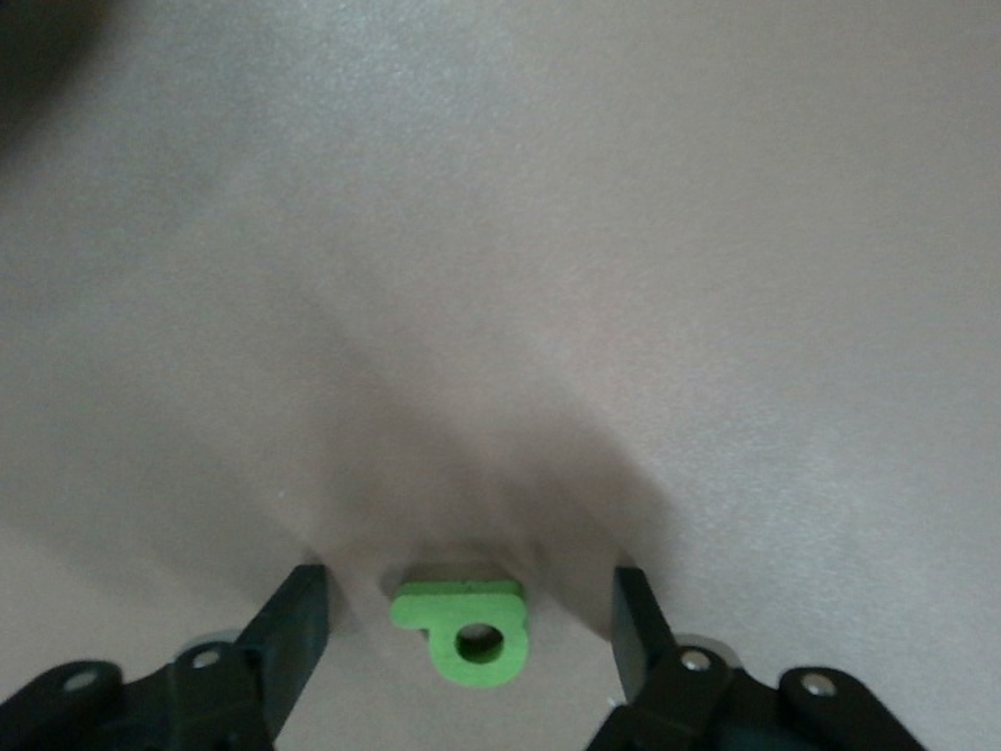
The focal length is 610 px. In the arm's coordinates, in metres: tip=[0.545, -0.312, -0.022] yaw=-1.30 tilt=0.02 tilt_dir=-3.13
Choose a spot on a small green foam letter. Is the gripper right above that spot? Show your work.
Small green foam letter: pixel (463, 628)
Where the gripper would land: (467, 611)
Error right in the image ≈ 0.000 m
Error up in the image ≈ 0.004 m
Image right, in the arm's axes = (cos(yaw), sin(yaw)) = (cos(-1.30), sin(-1.30)) = (0.267, -0.964)
Image up, in the arm's axes = (-sin(yaw), cos(yaw)) = (0.964, 0.267)
Move = error right · image right + error up · image up = 0.000 · (0.267, -0.964) + 0.004 · (0.964, 0.267) = (0.004, 0.001) m
Target = tip + move = (0.545, -0.312) + (0.004, 0.001) = (0.549, -0.311) m
Length of the move = √(0.004² + 0.001²) = 0.004 m
Lined up (within 0.02 m)? 0.004 < 0.02, so yes
